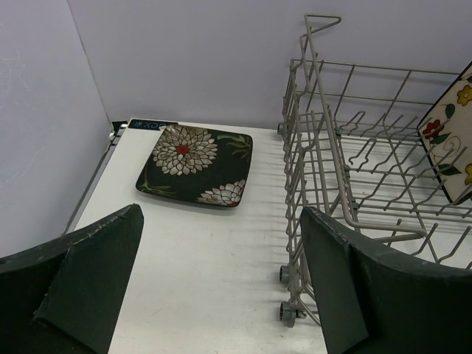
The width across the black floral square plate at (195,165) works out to 195 mm.
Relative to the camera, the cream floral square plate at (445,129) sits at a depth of 537 mm.
